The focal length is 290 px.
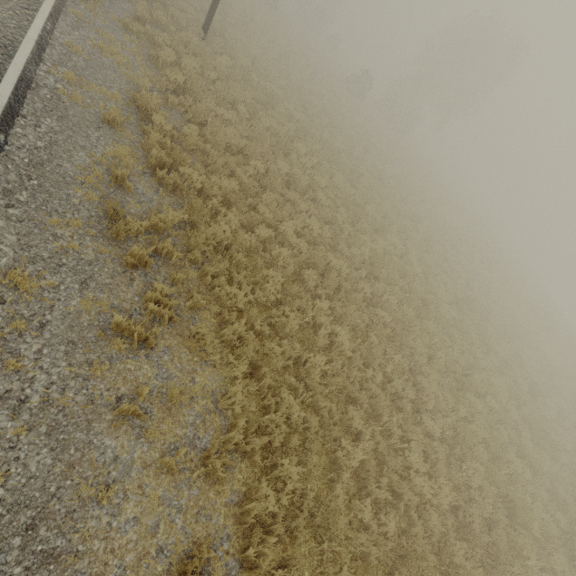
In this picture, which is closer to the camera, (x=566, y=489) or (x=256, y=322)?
(x=256, y=322)

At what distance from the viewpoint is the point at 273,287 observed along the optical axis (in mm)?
6414

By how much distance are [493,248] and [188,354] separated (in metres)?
34.2

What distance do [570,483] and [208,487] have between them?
1355cm

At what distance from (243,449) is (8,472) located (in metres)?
2.69

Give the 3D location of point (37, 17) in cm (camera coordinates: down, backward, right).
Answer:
(-667, -713, -617)

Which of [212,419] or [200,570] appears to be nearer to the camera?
[200,570]

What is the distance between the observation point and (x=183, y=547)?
138 inches

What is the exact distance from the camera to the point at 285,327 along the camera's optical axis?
641 centimetres

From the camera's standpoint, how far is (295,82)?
19352 millimetres

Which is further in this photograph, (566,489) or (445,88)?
(445,88)

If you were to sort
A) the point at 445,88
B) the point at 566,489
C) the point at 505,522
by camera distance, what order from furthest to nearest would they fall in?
the point at 445,88
the point at 566,489
the point at 505,522

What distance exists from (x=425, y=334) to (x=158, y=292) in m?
8.86

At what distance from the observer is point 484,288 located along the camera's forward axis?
18.5 metres

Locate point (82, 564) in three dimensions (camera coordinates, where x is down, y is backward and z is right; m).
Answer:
(2.83, -2.97, -2.10)

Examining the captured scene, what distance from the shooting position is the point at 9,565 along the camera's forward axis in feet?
8.90

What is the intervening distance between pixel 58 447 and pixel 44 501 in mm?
502

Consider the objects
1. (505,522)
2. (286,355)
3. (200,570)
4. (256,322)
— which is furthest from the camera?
(505,522)

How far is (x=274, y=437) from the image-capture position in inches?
203

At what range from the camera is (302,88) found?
18.4 meters

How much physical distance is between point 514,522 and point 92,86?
15.1 meters

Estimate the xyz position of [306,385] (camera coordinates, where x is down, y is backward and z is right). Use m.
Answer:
(2.08, -6.18, 0.39)

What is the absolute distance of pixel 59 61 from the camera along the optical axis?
22.8 ft
